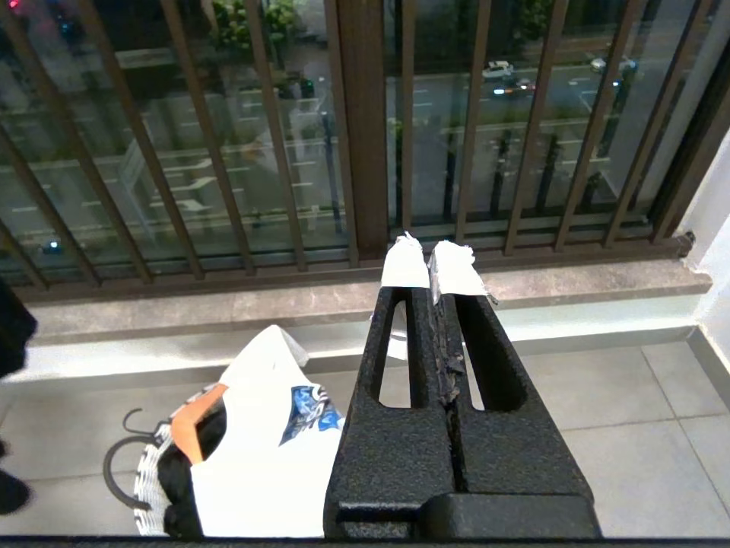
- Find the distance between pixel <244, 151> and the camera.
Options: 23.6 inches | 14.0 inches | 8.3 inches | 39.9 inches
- 39.9 inches
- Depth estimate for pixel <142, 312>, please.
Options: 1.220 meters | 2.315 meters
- 1.220 meters
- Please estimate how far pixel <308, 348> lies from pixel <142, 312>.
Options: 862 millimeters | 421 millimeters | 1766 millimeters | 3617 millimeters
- 421 millimeters
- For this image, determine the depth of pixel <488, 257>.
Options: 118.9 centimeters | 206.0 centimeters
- 118.9 centimeters
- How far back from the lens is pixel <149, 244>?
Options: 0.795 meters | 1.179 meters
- 1.179 meters
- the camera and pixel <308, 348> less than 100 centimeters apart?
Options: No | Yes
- No
